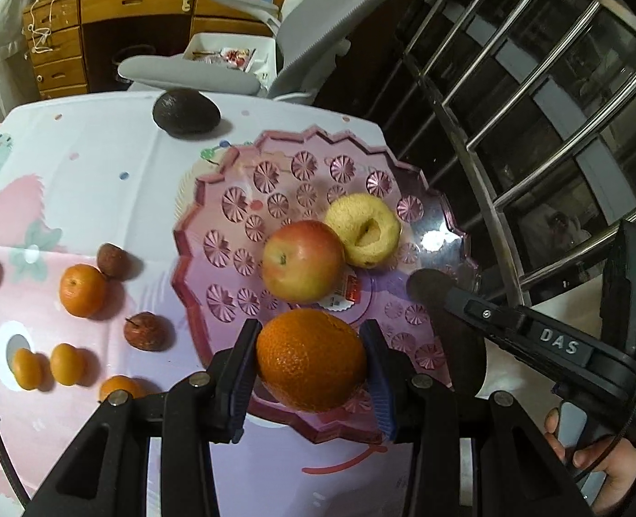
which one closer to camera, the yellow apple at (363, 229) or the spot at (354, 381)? The spot at (354, 381) is closer to the camera.
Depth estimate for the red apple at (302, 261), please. About 21.2cm.
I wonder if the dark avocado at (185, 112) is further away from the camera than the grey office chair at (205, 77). Nope
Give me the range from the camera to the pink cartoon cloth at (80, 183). It's 21.9cm away.
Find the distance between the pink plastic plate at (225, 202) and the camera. Around 21.4cm.
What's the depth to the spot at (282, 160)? 25.2cm, roughly.
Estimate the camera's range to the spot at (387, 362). 8.5cm.
